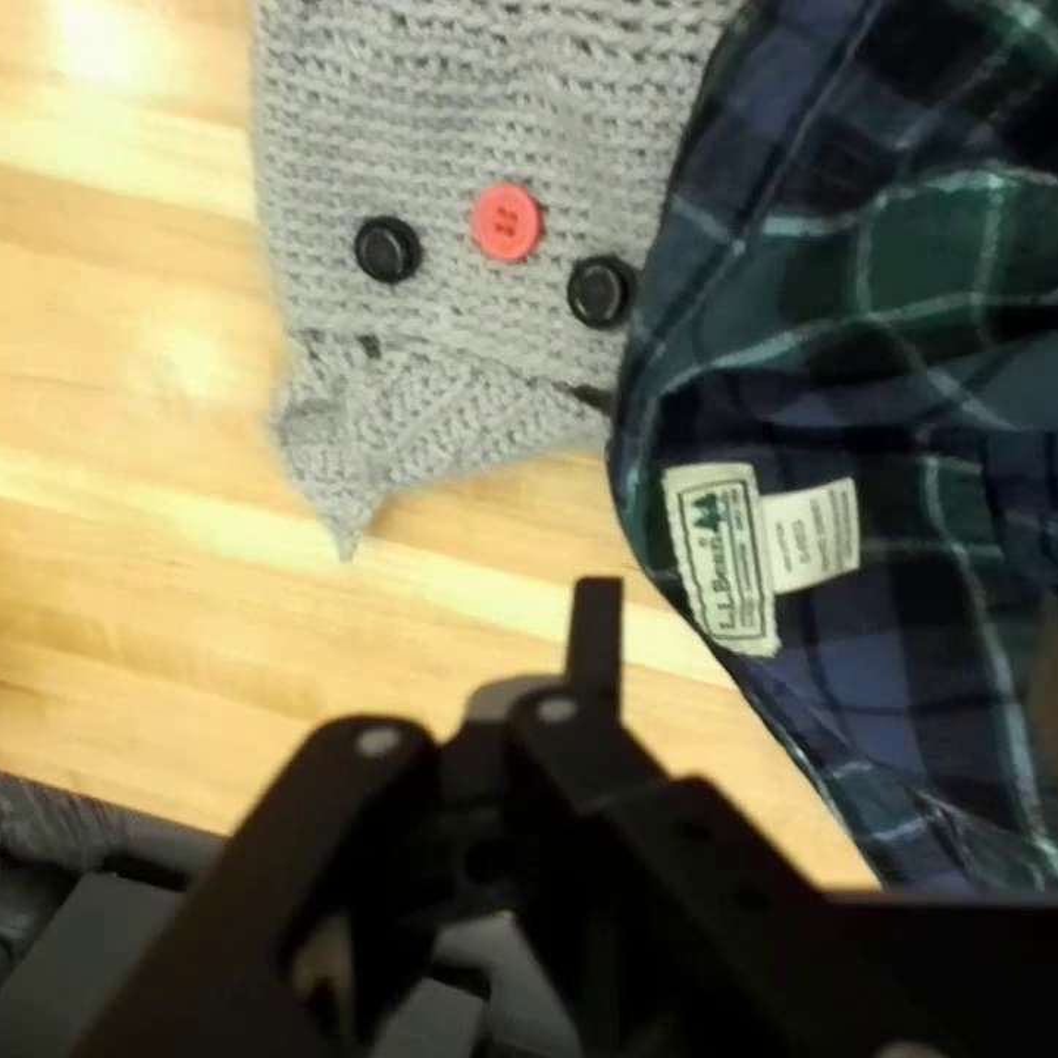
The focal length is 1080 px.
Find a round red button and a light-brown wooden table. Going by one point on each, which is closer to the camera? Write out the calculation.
Round red button: at (509, 221), depth ≈ 27.6 cm
Light-brown wooden table: at (74, 516), depth ≈ 39.3 cm
Depths: 27.6 < 39.3
Answer: round red button
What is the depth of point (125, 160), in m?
0.30
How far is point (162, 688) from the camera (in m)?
0.44
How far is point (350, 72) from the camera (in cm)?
26.5
